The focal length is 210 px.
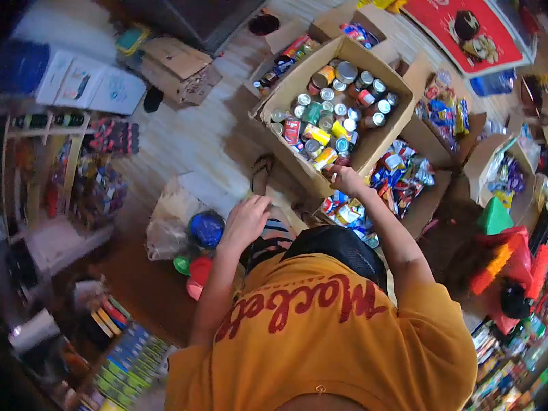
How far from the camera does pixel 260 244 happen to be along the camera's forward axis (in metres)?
0.622

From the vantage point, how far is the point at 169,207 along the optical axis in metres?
0.925

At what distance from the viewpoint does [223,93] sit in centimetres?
112.6

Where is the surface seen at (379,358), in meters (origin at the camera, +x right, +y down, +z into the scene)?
(0.099, 0.149, 0.145)

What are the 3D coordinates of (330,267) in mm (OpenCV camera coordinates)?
(96, 105, 338)

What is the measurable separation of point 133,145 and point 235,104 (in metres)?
0.770

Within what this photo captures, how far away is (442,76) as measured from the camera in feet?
2.040

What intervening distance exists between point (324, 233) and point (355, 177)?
16.2cm

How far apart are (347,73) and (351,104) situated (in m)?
0.148

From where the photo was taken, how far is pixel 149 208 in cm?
129.2

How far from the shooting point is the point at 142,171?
122.0 centimetres

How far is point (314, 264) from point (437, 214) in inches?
35.20

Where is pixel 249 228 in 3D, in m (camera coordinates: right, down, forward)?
(-0.046, 0.044, 0.395)

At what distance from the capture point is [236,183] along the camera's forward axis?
46.93 inches

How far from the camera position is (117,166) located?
117.6 cm

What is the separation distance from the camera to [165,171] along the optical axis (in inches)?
48.48

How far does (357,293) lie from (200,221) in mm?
812
